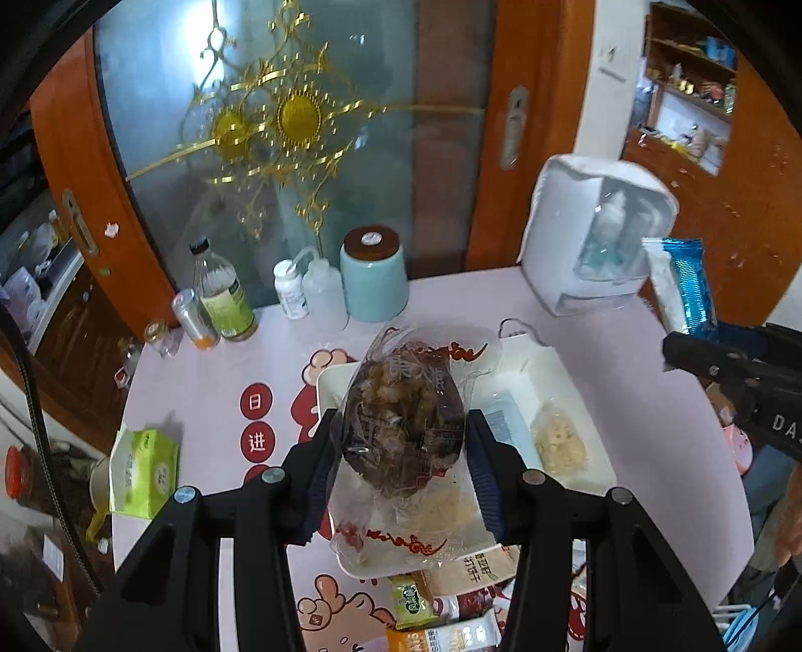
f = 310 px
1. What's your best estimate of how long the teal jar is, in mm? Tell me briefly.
158 mm or so.
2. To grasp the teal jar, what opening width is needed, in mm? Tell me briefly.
95 mm
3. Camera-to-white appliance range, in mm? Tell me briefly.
That's 427 mm.
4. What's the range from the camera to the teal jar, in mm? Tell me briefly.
It's roughly 433 mm from the lens.
